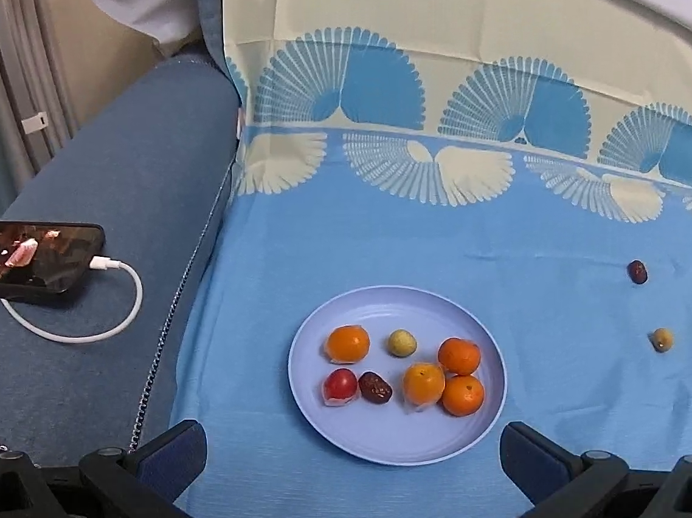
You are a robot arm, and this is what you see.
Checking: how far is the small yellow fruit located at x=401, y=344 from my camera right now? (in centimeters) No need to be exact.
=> 42
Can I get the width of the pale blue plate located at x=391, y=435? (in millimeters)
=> 198
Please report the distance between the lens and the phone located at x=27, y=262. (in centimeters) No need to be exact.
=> 26
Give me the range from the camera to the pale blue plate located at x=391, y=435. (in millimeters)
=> 379
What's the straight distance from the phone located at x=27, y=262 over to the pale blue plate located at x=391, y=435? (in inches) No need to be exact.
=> 13
